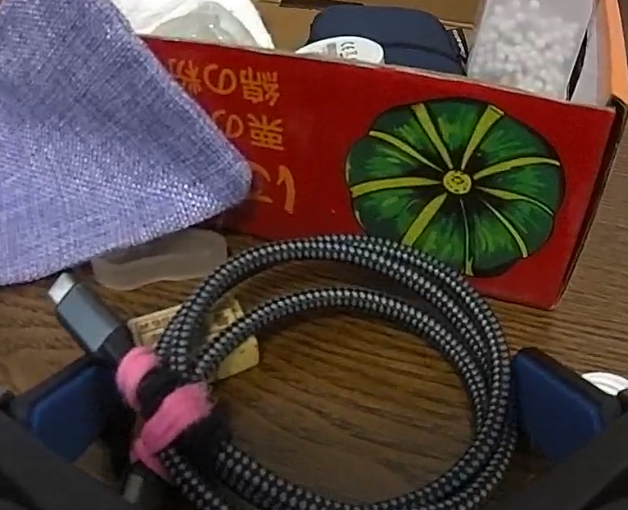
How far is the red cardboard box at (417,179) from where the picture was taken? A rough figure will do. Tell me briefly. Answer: 16 cm.
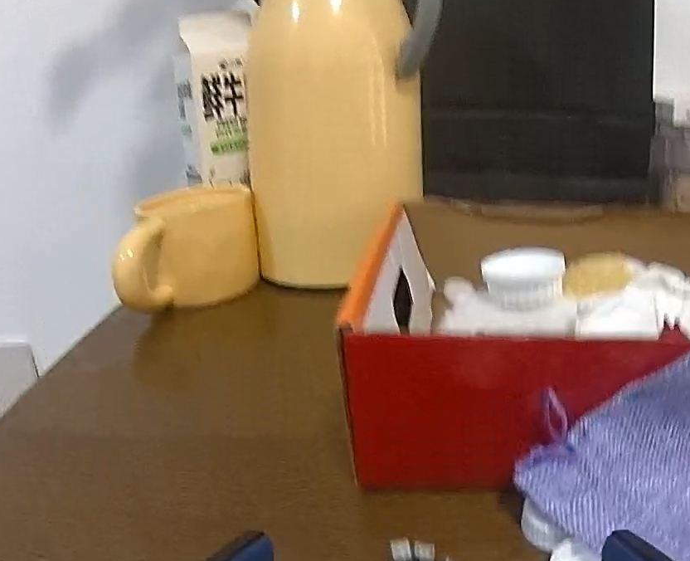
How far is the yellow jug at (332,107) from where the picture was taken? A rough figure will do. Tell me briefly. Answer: 44 cm.
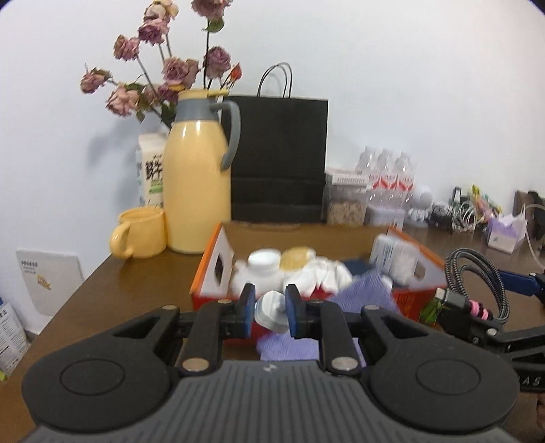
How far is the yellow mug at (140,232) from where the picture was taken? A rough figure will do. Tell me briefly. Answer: 43 cm.
